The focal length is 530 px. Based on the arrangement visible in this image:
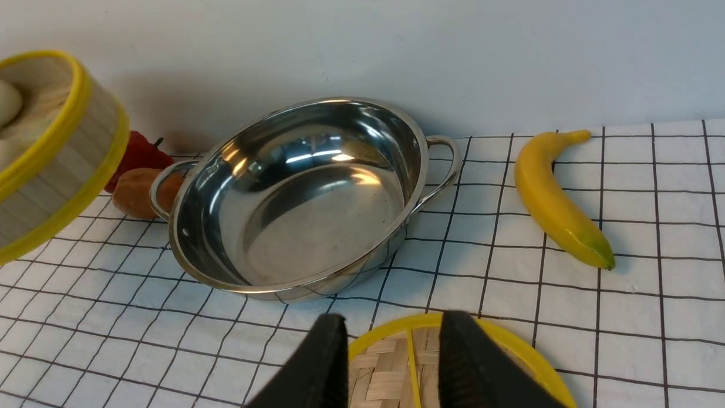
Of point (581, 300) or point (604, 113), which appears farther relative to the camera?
point (604, 113)

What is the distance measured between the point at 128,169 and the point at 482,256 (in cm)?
47.0

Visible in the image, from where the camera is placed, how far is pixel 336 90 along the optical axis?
2.070 ft

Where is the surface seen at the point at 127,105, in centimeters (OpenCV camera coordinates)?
(-31.8, -13.3, 73.4)

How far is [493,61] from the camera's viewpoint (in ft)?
1.815

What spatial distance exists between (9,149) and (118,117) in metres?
0.091

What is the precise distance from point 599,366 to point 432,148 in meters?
0.308

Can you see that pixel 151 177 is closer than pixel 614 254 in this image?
No

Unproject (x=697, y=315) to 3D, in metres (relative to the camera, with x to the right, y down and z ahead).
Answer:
(0.259, 0.086, 0.406)

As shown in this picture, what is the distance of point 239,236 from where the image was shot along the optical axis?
2.016 ft

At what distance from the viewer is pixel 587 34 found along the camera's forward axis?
0.507 meters

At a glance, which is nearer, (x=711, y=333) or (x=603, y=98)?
(x=711, y=333)

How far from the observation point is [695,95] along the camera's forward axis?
20.69 inches

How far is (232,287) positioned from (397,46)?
300mm

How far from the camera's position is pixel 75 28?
65.3 centimetres

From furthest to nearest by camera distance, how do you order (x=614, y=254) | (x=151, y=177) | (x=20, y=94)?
(x=151, y=177)
(x=20, y=94)
(x=614, y=254)

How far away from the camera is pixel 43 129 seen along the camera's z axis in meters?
0.522

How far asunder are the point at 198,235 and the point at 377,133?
0.742 feet

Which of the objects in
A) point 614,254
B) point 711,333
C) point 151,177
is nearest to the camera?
point 711,333

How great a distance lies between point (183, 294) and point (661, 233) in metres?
0.485

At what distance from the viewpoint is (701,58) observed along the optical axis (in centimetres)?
49.6

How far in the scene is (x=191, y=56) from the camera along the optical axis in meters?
0.644

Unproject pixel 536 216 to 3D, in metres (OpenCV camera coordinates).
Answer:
(0.164, 0.012, 0.497)
